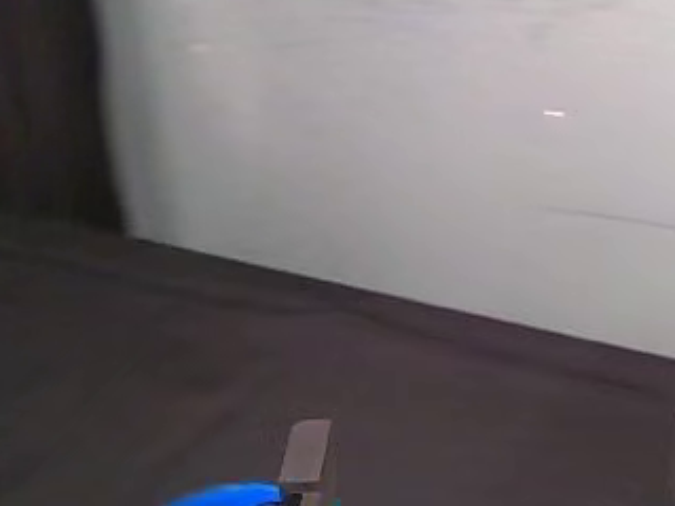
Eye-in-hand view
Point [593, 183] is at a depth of 69.9 cm.
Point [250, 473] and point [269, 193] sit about 55.4 cm from each other.
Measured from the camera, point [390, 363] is 46.8 cm away.
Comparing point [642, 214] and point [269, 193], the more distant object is point [269, 193].
